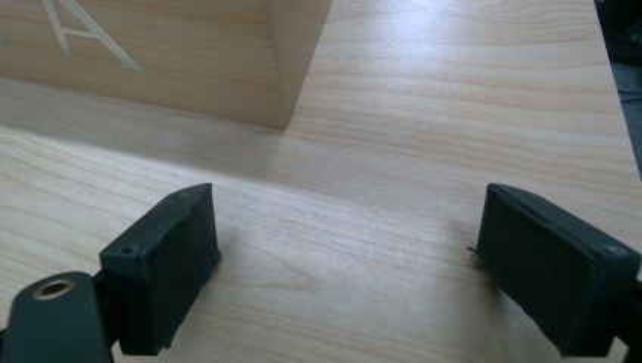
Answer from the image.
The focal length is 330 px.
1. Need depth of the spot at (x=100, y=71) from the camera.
12.1cm.
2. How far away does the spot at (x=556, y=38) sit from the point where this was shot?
14.7cm.
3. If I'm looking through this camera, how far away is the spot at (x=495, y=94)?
13.1cm.
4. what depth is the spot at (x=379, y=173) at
11.4cm.
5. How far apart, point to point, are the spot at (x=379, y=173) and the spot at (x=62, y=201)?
10.7cm.
